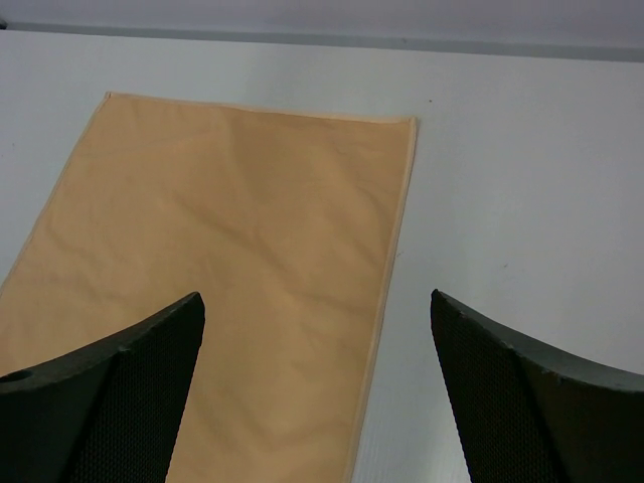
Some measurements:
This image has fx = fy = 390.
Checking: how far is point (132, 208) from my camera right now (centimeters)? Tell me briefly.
The camera sees point (132, 208) at a depth of 51.3 cm.
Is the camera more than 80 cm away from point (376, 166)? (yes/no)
no
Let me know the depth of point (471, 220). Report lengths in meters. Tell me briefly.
Point (471, 220) appears at a camera distance of 0.413 m.
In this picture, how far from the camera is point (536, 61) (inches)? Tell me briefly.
Measured from the camera, point (536, 61) is 18.2 in away.
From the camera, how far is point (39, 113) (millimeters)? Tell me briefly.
In this image, the depth of point (39, 113) is roughly 617 mm.
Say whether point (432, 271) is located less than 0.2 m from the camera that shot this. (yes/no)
no
